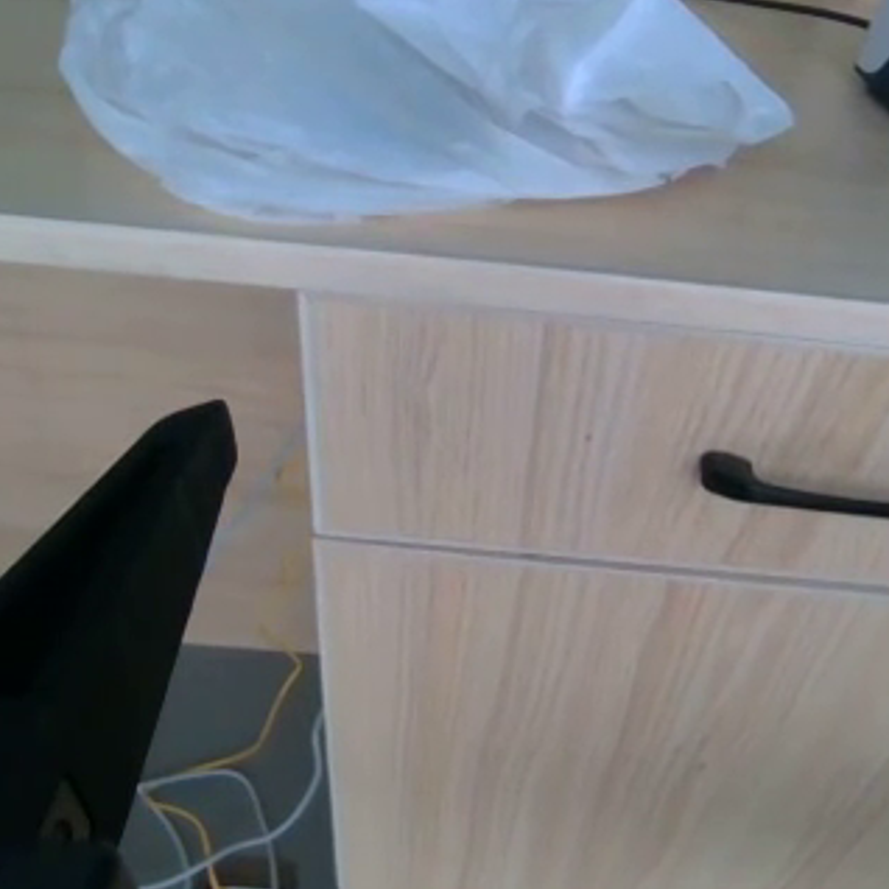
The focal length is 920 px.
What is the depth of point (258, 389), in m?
0.965
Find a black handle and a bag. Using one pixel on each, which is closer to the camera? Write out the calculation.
Black handle: pixel (831, 504), depth ≈ 35.9 cm
Bag: pixel (403, 74), depth ≈ 28.4 cm
Comparison: 28.4 < 35.9
Closer to the camera: bag
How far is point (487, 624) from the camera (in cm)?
44.0
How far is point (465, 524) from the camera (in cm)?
39.1
